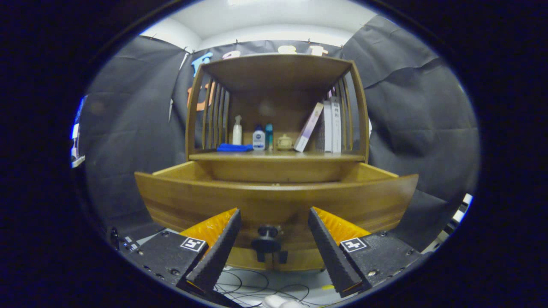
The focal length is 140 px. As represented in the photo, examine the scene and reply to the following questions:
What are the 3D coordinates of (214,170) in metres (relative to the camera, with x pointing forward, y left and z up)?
(0.423, 0.212, -0.055)

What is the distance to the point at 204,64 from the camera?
1.094 ft

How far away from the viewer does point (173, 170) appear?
0.260 metres

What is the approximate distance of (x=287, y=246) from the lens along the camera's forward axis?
0.546ft

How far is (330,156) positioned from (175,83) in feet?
4.986

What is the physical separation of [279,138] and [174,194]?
20.79 inches

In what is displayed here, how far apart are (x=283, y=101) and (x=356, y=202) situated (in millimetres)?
662

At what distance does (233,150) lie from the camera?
0.551 metres

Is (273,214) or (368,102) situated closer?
(273,214)

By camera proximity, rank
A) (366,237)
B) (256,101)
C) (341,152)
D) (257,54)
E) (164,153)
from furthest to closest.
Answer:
(164,153), (256,101), (341,152), (257,54), (366,237)

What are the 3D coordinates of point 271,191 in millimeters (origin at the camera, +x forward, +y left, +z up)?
(148, 7, -45)

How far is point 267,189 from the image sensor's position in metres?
0.148

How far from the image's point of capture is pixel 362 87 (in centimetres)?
31.5

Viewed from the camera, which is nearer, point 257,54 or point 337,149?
point 257,54

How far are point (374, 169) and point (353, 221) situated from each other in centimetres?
18.7

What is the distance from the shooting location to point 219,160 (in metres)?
0.406

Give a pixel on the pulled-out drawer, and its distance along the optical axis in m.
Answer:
(274, 196), 0.149 m

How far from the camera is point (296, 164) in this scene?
0.406m
